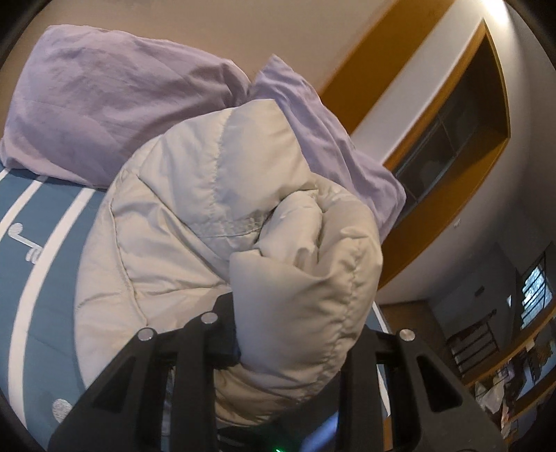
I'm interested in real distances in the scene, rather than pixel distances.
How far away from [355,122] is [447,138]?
1.119 metres

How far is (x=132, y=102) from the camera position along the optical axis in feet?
0.872

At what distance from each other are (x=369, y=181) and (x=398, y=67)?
0.391m

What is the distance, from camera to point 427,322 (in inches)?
103.00

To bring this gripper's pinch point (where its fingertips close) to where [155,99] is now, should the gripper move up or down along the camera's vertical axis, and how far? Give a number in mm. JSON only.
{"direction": "up", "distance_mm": 264}

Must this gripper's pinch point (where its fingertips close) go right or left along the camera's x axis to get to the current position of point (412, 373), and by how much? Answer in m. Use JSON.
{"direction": "right", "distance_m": 0.043}

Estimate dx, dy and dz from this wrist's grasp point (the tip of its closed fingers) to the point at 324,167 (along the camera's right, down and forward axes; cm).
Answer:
(10.6, -16.9, 32.4)

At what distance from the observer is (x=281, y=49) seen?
376mm

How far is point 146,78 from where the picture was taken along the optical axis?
254 mm

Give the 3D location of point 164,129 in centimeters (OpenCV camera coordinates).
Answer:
(-21.0, -18.2, 32.8)

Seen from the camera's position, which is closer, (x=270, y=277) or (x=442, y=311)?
(x=270, y=277)

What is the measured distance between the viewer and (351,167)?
52.1cm

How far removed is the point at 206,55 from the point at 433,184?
1714mm

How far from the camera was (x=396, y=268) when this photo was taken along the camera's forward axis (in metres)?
1.464

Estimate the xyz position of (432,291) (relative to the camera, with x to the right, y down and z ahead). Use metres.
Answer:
(2.586, 1.069, 2.732)

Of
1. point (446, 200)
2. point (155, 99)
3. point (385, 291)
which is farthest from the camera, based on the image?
point (385, 291)

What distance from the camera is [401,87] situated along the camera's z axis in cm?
47.9

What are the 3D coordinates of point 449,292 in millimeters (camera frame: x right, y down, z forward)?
(3378, 1277, 2996)

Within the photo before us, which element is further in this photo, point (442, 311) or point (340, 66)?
point (442, 311)

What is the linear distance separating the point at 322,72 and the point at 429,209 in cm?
140.7

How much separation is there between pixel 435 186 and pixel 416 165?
365 millimetres

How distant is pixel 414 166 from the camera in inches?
45.50

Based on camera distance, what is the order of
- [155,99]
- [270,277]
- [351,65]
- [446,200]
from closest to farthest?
[270,277], [155,99], [351,65], [446,200]

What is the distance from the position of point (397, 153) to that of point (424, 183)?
36.88 inches

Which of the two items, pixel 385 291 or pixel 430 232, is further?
pixel 385 291

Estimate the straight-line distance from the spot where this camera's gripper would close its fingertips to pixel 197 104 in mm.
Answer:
372

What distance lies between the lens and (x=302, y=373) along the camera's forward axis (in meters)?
0.060
